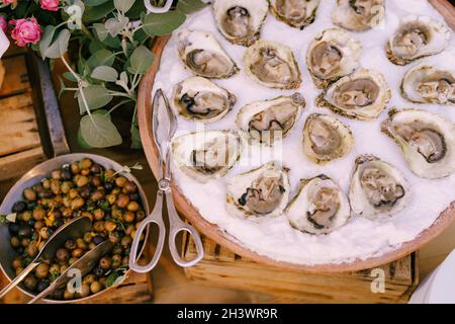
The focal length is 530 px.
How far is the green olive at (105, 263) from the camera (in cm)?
90.8
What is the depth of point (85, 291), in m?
0.89
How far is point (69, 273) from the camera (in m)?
0.87
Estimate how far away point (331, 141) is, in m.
0.83
